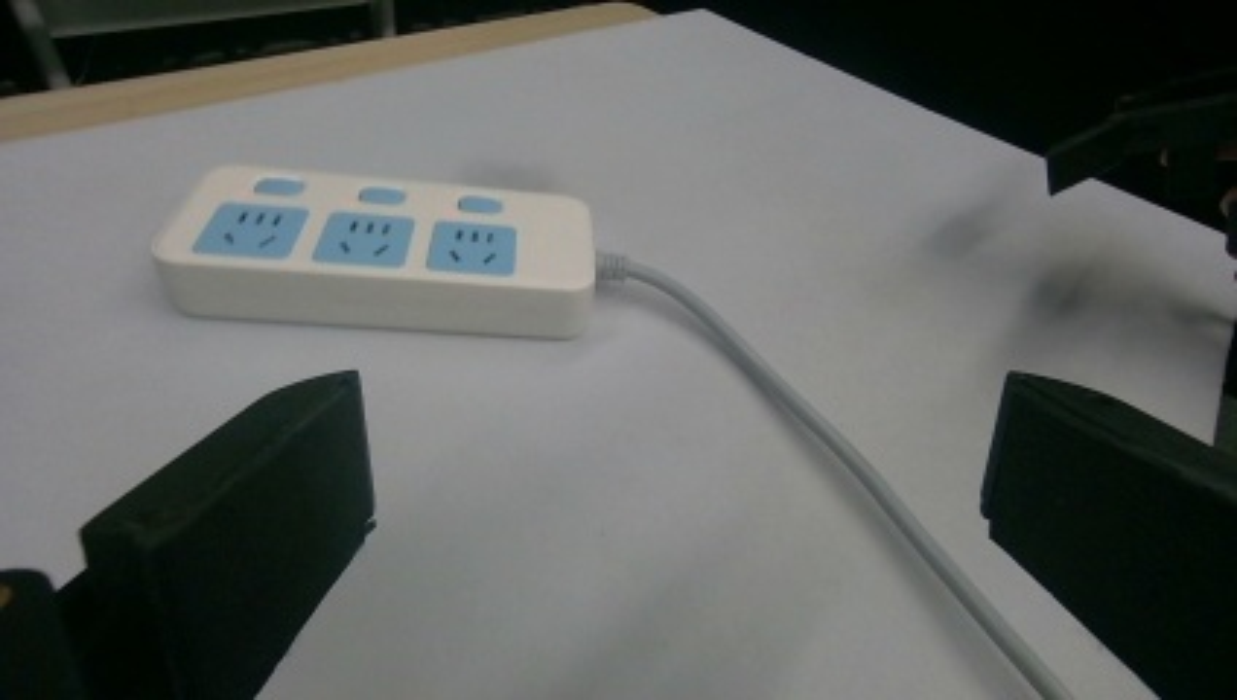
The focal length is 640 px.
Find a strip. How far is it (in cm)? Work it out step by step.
Position in the image: (374, 252)
Edge pixels: (159, 237), (593, 264)
Size in the image = √((593 - 159)² + (264 - 237)²) = 435 px
Physical size ≈ 16.6 cm
Distance = focal length · physical size / size in the image = 640 · 16.6 / 435 = 24.4 cm
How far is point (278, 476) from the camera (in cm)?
6.8
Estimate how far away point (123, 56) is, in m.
1.610
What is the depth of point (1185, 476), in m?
0.062
